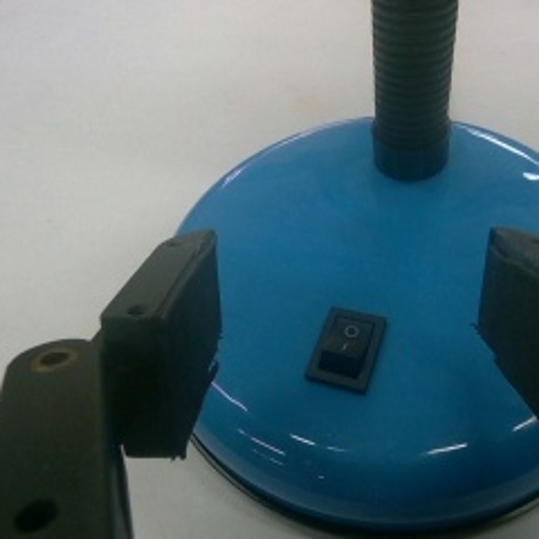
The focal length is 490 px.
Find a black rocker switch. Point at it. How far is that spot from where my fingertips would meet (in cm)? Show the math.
Where the fingertips would meet: at (354, 297), depth ≈ 11.2 cm
Black rocker switch: at (351, 335), depth ≈ 12.2 cm
Ahead = object depth − fingertip depth = 12.2 − 11.2 = 1.0 cm
Right of the fingertips ≈ 0.0 cm
Down from the fingertips ≈ 1.0 cm
Straight-line distance = √(ahead² + right² + down²) = √(1.0² + 0.0² + 1.0²) = 1.4 cm
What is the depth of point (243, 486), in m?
0.123
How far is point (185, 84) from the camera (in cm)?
26.4
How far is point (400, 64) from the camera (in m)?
0.133
